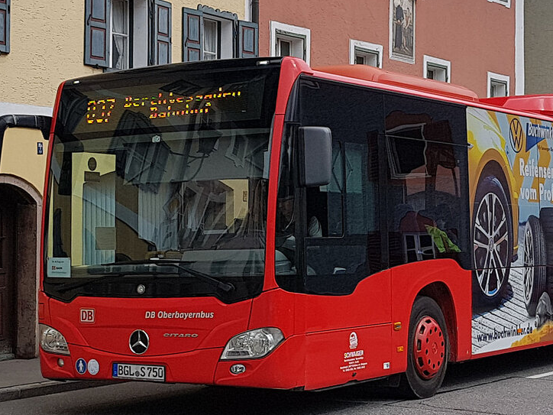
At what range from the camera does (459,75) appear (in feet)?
81.5

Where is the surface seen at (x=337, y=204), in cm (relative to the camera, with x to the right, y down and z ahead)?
(51, -3, 994)

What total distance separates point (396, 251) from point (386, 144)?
98 centimetres

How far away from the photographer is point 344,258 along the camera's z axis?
9.99 m

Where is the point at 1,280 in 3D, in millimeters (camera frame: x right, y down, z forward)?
(-3478, 921, 15335)

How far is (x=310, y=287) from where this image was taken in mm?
9586

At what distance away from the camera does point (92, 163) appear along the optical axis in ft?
33.1

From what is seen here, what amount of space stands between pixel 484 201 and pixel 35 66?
6168 millimetres

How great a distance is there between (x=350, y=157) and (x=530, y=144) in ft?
12.8

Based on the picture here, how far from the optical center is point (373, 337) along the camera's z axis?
1030 cm

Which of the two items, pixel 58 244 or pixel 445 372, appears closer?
pixel 58 244

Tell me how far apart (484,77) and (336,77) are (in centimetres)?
1629

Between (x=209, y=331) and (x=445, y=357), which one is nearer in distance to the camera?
(x=209, y=331)

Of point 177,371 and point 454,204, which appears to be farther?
point 454,204

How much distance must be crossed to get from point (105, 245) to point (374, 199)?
2363 mm

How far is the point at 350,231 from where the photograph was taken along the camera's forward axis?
33.0 ft

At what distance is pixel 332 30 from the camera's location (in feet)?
69.3

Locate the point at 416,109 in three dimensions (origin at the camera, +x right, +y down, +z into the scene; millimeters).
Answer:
(1327, -926, 11261)

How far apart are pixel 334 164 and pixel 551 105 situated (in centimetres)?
531

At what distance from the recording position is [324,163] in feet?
30.4

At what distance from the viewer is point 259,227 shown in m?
9.33
